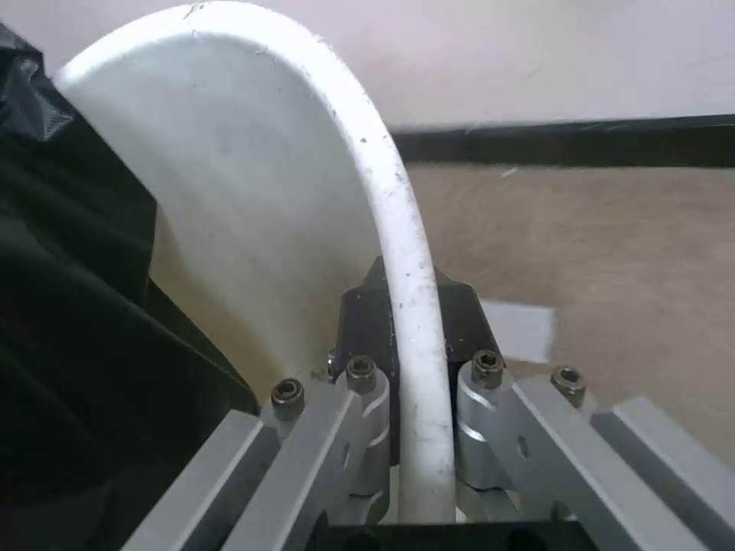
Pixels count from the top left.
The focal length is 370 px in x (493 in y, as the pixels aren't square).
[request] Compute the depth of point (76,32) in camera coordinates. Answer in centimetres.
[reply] 49.3 centimeters.
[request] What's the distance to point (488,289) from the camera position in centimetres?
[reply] 46.3 centimeters.
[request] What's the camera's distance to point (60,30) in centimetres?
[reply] 49.7 centimeters.
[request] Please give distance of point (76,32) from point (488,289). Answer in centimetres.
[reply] 60.2 centimeters.
